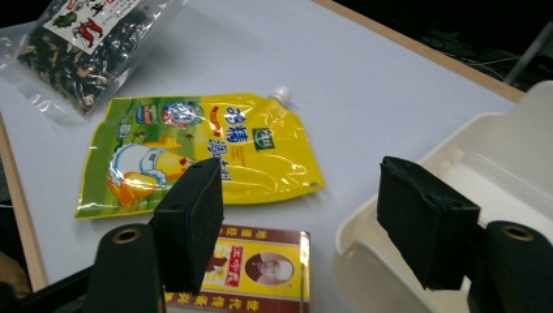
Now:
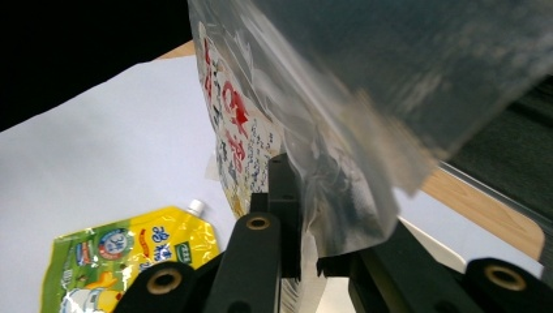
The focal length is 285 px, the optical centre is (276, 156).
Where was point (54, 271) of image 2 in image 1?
[109, 124]
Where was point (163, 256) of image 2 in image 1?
[238, 137]
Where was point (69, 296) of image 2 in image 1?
[124, 149]
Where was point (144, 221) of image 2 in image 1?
[217, 100]
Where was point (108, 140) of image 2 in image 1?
[181, 34]
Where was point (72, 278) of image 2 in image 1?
[129, 133]
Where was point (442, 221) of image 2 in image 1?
out of view
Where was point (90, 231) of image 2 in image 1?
[154, 98]
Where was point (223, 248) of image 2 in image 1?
[310, 146]
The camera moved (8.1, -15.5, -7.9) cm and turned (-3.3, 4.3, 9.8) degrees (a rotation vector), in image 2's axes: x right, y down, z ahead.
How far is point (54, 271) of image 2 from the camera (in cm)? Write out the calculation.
Match in image 1: (109, 124)
Lens distortion: small
Without the rotation = (109, 124) rotated by (3.3, -4.3, -9.8) degrees = (73, 138)
Disparity in y = 138 − 271 = -133 px
Pixels from centre = 138 − 156 = -18 px
Depth = (focal length × move down − pixels from centre × move ahead) / disparity = (285 × (-15.5) − (-18) × (-7.9)) / (-133) = (-4417.5 − 142.2) / (-133) = -4559.7 / (-133) = 34.3 cm
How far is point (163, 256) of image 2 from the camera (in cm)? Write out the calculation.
Match in image 1: (238, 137)
Lens distortion: small
Without the rotation = (238, 137) rotated by (3.3, -4.3, -9.8) degrees = (212, 129)
Disparity in y = 129 − 256 = -127 px
Pixels from centre = 129 − 156 = -27 px
Depth = (focal length × move down − pixels from centre × move ahead) / disparity = (285 × (-15.5) − (-27) × (-7.9)) / (-127) = (-4417.5 − 213.3) / (-127) = -4630.8 / (-127) = 36.5 cm
